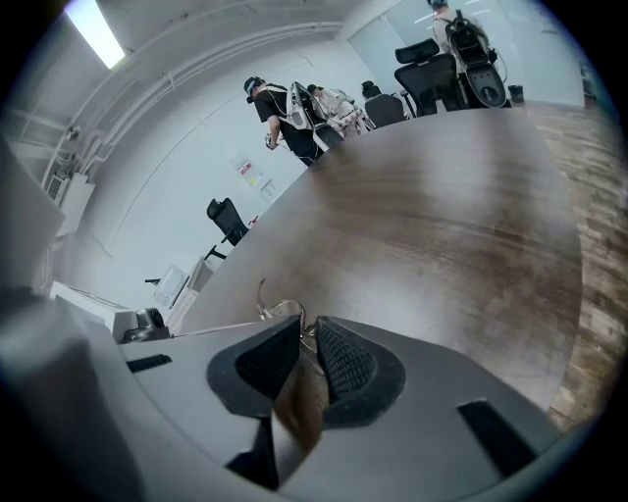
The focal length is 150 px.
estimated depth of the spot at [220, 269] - 556 millimetres
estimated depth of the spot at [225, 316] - 293 millimetres
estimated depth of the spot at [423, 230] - 138 millimetres
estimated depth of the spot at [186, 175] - 1561 millimetres
